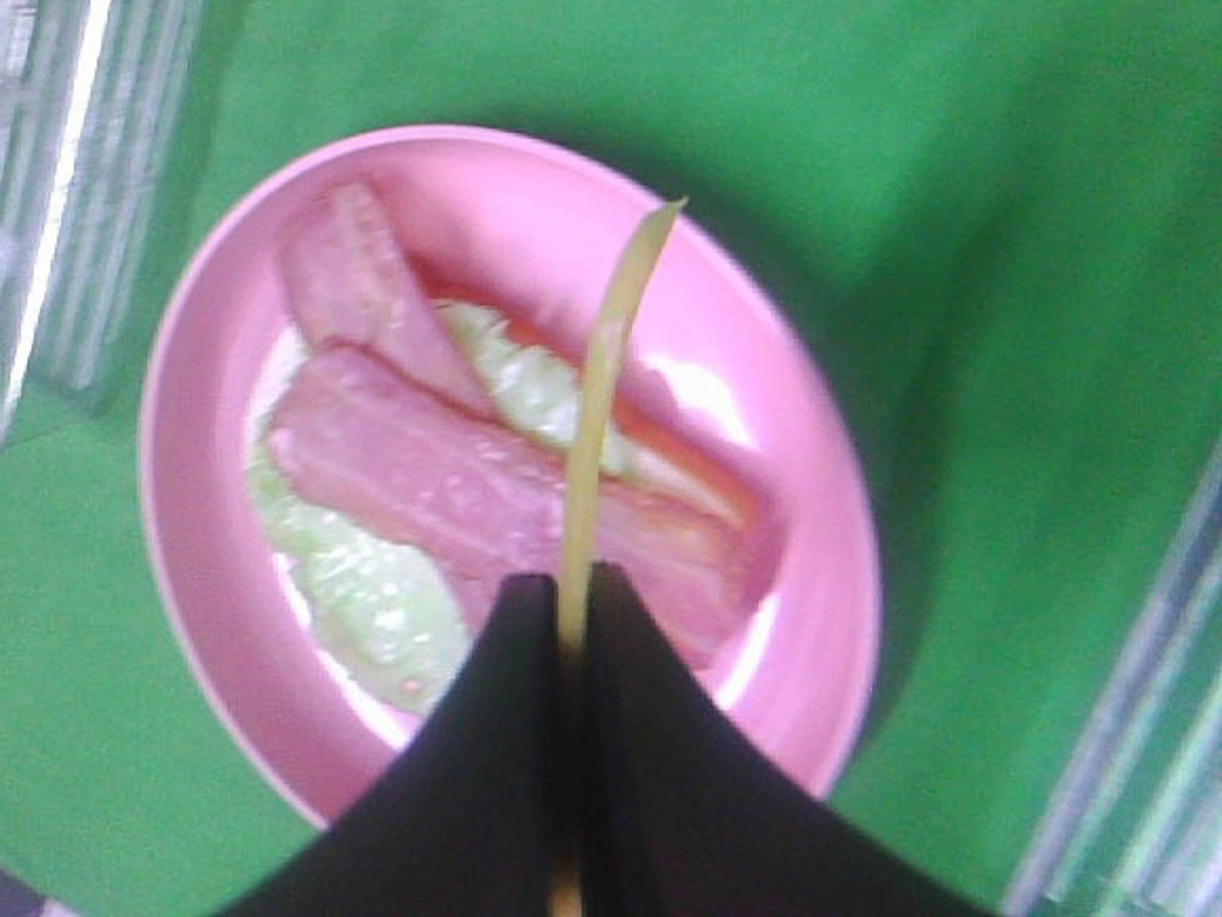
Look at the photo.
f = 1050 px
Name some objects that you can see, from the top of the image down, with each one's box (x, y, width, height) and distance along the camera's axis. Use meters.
1. pink bowl: [139, 126, 742, 698], 0.277 m
2. pink meat slice: [280, 181, 215, 236], 0.278 m
3. pink meat slice: [270, 344, 501, 322], 0.280 m
4. clear plastic container: [1003, 443, 219, 474], 0.246 m

